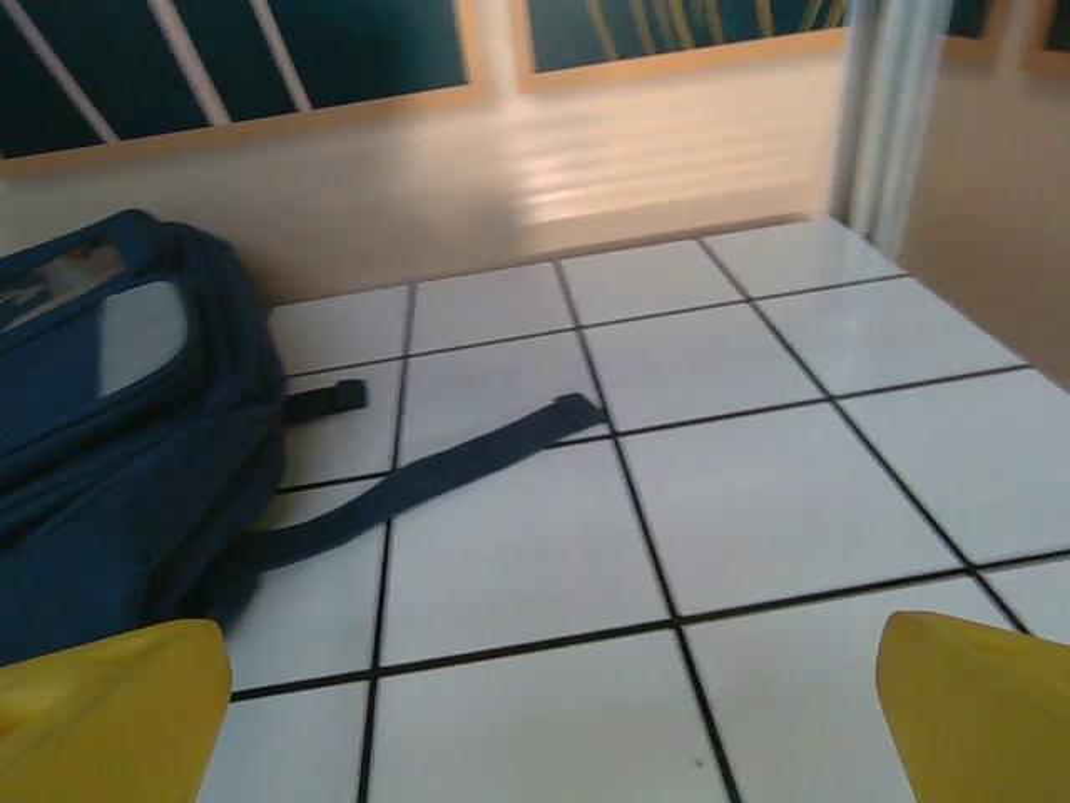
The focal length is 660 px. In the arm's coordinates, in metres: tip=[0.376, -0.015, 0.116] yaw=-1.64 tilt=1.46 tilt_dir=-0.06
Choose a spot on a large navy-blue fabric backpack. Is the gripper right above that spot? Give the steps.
Large navy-blue fabric backpack: pixel (146, 409)
Going straight down, the gripper lands: below the image
Offset right in the image ≈ -0.146 m
Offset up in the image ≈ 0.137 m
Image right, in the arm's axes = (cos(yaw), sin(yaw)) = (cos(-1.64), sin(-1.64)) = (-0.069, -0.998)
Image up, in the arm's axes = (-sin(yaw), cos(yaw)) = (0.998, -0.069)
Move = offset right × image right + offset up × image up = -0.146 × (-0.069, -0.998) + 0.137 × (0.998, -0.069) = (0.147, 0.136) m
Target = tip + move = (0.376, -0.015) + (0.147, 0.136) = (0.523, 0.121) m
Distance to move = √(0.147² + 0.136²) = 0.200 m
Lined up (within 0.02 m)? 0.200 ≥ 0.02, so no
